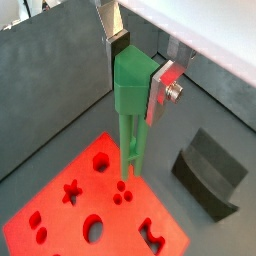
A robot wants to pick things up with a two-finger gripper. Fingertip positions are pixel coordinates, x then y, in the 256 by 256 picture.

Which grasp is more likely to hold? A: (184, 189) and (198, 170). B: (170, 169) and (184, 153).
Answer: A

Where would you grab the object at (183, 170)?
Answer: [[194, 204], [204, 176]]

